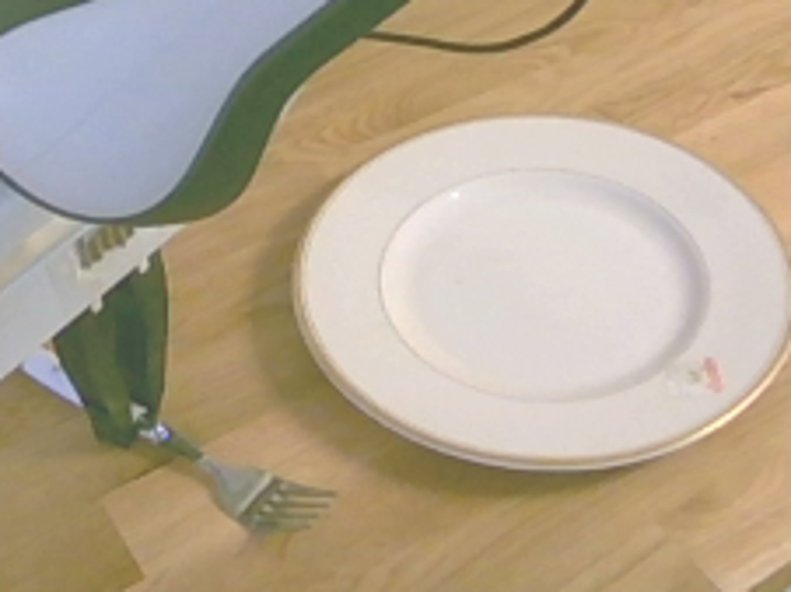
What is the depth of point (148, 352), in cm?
62.5
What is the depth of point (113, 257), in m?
0.571
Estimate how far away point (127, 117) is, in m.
0.362
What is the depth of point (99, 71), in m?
0.357
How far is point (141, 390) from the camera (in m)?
0.630
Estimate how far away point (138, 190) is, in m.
0.377
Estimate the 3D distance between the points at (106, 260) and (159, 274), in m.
0.048
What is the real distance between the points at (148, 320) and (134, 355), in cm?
1.7
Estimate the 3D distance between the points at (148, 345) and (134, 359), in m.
0.009
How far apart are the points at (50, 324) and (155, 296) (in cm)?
7.1
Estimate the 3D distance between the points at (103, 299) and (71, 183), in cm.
22.0
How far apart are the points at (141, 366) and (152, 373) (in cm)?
1.0
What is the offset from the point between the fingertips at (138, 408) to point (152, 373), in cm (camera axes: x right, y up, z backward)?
1.0, 2.0, 1.8
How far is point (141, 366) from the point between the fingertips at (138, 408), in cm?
3.8
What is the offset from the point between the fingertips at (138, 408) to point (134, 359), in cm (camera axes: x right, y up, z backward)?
0.5, 2.9, 3.3
